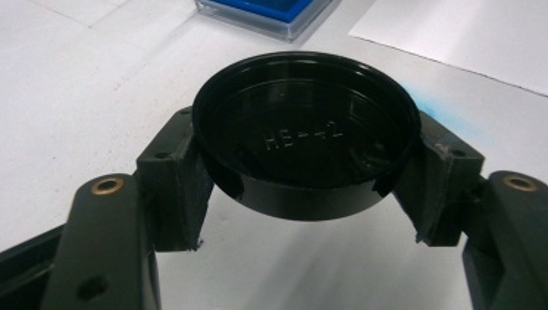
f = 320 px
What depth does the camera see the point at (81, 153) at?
Roughly 18.0 centimeters.
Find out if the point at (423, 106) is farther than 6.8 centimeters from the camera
yep
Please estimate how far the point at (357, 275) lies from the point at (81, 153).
roughly 15.9 centimeters
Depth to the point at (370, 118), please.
8.2 centimeters.
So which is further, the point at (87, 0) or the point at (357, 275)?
The point at (87, 0) is farther.
